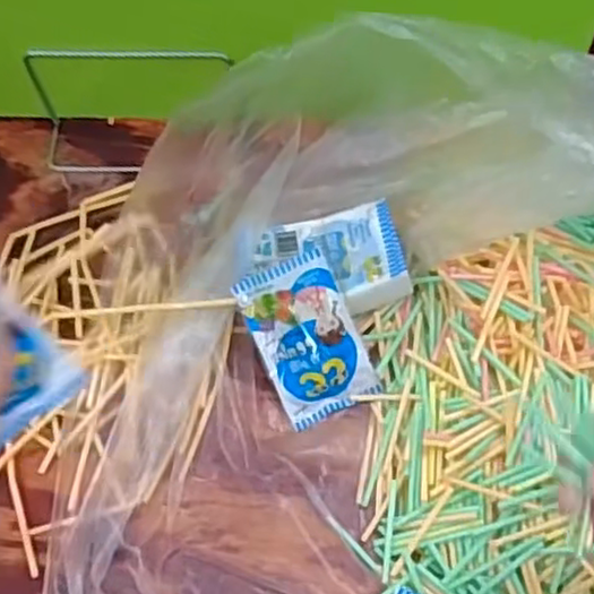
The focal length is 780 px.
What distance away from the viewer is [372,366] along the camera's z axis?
507 millimetres

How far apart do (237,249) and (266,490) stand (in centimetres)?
16.3

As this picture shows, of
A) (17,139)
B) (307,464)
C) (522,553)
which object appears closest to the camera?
(522,553)

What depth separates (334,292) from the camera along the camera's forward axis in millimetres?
506

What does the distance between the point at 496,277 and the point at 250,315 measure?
15.8 centimetres

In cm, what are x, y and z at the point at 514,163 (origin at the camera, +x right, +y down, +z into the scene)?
(12.5, -7.6, 45.2)

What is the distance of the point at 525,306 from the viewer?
1.588ft

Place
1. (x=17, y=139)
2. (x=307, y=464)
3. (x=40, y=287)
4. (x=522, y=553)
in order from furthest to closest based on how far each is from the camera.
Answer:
(x=17, y=139), (x=40, y=287), (x=307, y=464), (x=522, y=553)

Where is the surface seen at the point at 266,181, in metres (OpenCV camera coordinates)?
(-0.020, -0.076, 0.534)

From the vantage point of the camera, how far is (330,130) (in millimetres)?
535

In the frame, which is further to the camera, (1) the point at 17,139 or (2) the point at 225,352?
(1) the point at 17,139

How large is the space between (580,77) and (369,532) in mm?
277

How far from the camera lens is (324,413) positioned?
1.660 feet

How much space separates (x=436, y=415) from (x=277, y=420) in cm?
10.5

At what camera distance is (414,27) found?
0.404m

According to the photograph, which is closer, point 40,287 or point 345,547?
point 345,547

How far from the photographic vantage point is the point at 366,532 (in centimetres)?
46.5

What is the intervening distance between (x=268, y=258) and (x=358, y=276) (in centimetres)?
6.2

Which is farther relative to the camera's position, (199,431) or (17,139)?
(17,139)

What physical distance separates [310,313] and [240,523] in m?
0.139

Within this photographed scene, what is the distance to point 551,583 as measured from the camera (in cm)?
42.7

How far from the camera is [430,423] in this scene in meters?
0.459

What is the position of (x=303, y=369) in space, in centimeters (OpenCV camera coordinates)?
(0.4, 4.7, 50.0)
